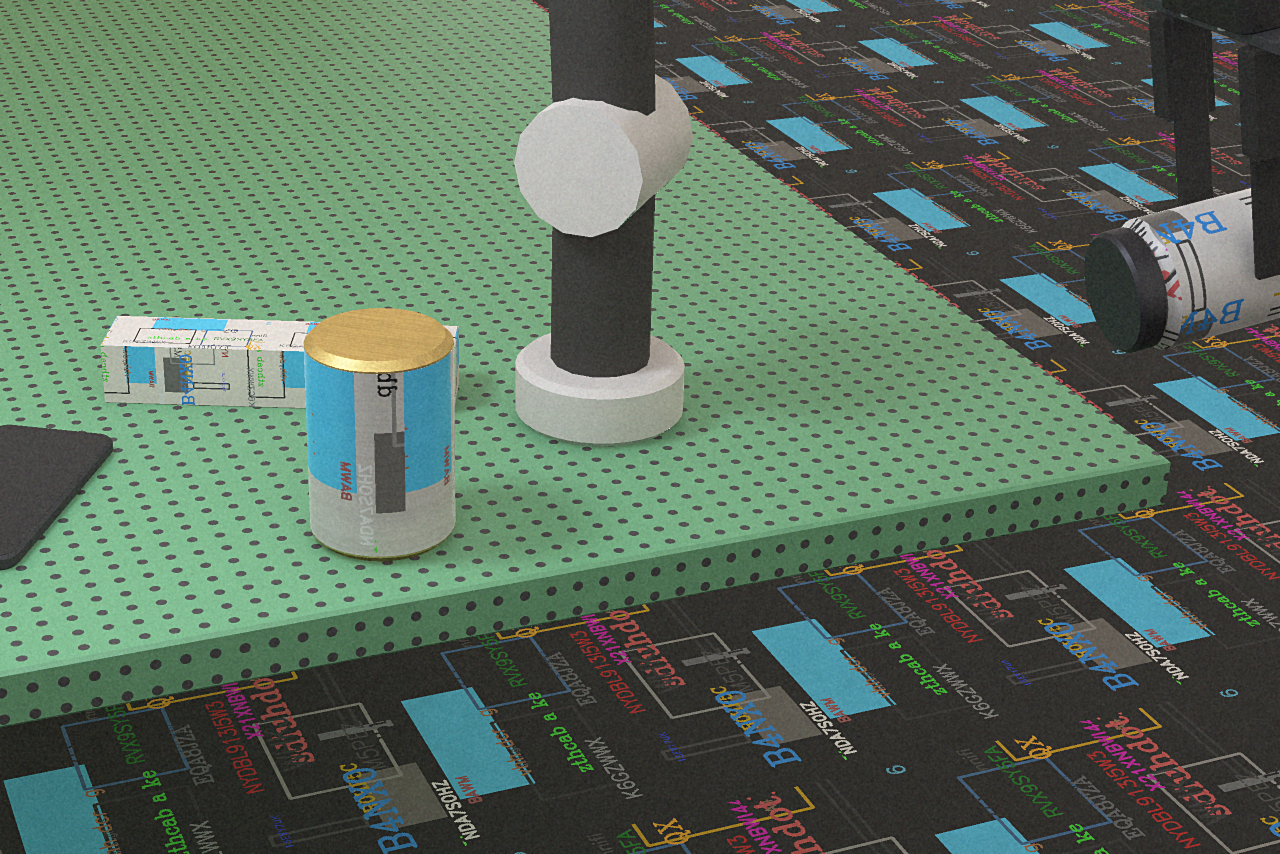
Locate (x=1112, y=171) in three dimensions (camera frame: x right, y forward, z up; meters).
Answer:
(0.775, 3.767, 0.419)

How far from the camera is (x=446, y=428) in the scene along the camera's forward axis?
3.745ft

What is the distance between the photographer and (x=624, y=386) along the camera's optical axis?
4.156ft

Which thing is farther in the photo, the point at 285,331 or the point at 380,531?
the point at 285,331

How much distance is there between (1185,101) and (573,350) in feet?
1.17

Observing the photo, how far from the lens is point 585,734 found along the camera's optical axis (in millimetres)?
2223

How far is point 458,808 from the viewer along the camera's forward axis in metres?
2.11

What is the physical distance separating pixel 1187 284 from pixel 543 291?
0.49m

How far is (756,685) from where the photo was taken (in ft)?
7.58

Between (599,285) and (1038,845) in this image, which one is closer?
(599,285)

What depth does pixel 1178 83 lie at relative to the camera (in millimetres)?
1142

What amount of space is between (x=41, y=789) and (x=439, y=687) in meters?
0.40

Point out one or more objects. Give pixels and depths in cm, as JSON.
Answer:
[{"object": "can", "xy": [380, 433], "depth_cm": 111.8}]

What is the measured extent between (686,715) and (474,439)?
1.02 m

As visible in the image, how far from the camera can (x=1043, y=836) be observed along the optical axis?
2.09 metres

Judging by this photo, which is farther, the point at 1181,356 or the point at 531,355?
the point at 1181,356

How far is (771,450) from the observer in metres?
1.28

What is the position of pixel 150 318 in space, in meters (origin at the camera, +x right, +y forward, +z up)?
(-0.283, 1.328, 0.063)
